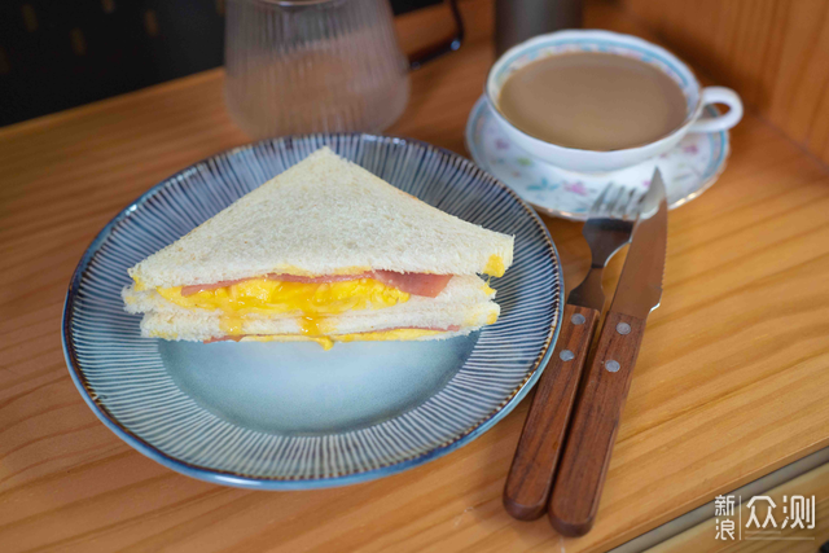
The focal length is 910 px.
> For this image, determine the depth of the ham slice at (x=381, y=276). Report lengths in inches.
15.5 inches
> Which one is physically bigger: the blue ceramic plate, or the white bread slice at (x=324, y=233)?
the blue ceramic plate
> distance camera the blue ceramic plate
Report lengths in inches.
15.0 inches
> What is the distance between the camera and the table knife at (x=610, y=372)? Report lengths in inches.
14.1 inches
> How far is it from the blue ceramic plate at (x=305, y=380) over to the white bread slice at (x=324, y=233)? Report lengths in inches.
2.5 inches
